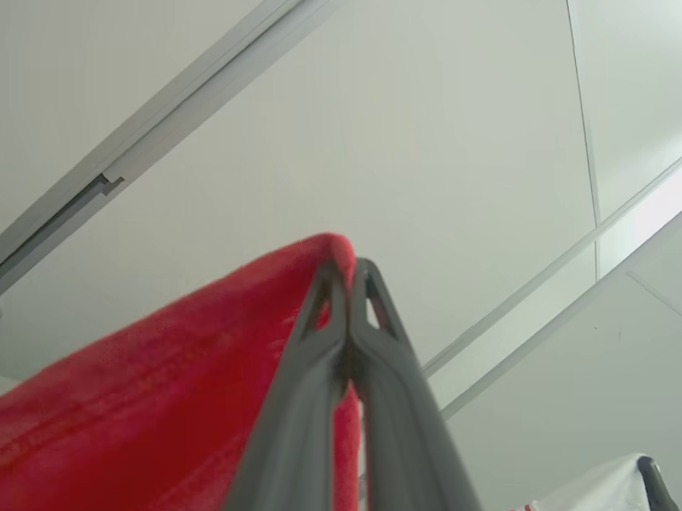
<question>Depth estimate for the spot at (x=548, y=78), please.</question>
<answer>810 millimeters.</answer>
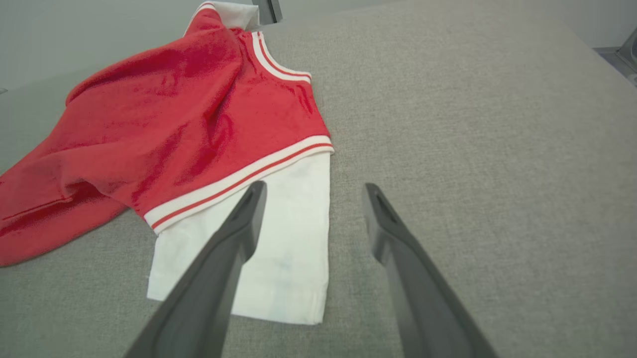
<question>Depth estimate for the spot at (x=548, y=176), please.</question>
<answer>171 millimeters.</answer>
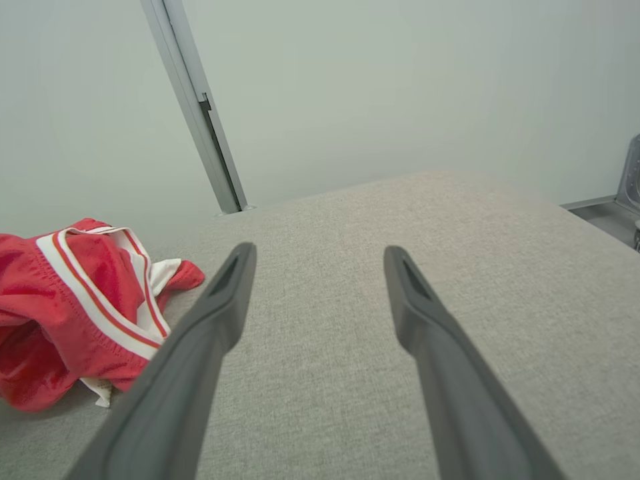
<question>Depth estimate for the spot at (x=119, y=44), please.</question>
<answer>585 millimeters.</answer>
